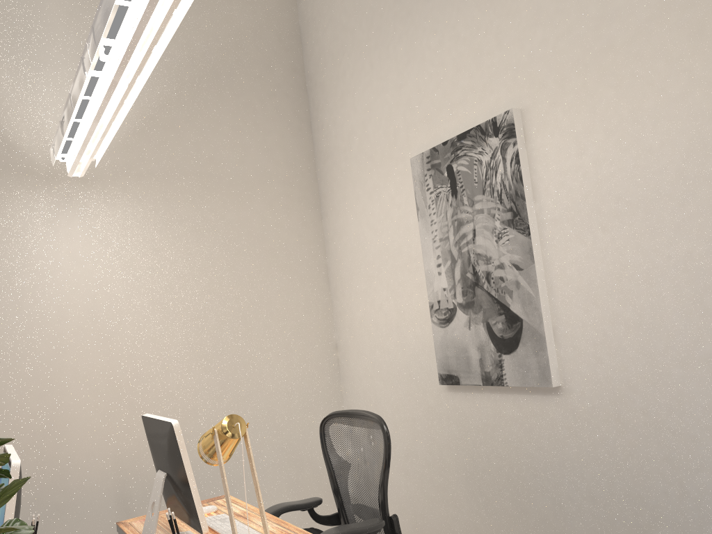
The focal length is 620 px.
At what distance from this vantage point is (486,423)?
2.93m

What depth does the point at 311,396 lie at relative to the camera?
394cm

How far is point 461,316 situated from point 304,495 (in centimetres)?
167

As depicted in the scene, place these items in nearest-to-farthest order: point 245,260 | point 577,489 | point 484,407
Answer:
point 577,489 < point 484,407 < point 245,260

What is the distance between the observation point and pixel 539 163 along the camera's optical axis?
8.44 ft

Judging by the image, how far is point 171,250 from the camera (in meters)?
3.60

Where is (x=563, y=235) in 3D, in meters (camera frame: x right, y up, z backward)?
(0.84, 0.17, -2.49)

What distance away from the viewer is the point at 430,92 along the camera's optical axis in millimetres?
3144

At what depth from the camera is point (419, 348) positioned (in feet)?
10.9

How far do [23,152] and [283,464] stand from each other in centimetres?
230

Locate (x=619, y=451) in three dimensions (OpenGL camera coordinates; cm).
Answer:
(99, -66, -233)

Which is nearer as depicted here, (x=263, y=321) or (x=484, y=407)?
(x=484, y=407)

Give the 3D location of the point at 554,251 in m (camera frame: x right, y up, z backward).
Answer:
(0.82, 0.10, -2.54)

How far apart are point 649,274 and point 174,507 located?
1.98 m

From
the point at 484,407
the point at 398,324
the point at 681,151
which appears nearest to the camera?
the point at 681,151

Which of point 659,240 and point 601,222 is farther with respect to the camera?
point 601,222

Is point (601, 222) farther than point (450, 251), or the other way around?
point (450, 251)

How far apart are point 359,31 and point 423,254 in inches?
57.3

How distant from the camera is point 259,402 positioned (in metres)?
3.76

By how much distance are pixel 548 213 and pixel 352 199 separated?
153 cm

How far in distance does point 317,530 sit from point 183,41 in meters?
2.94

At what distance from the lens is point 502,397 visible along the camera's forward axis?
2.83 meters

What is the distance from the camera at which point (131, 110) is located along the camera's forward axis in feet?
11.8
